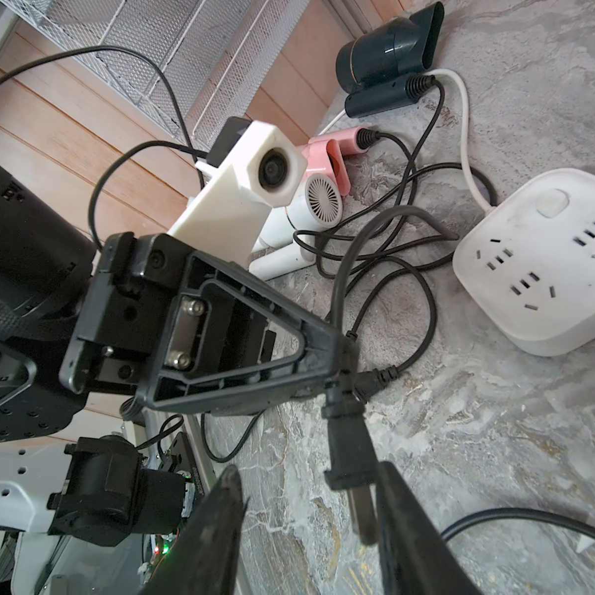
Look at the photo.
**is the white square power strip at (x=566, y=258) left of the jaws
Answer yes or no.**
No.

**How far to go forward till I'm level with the white square power strip at (x=566, y=258), in inches? Number only.**
4.9

**Which one, up or down in the camera frame, makes the tool point straight at the white square power strip at (x=566, y=258)?**
up

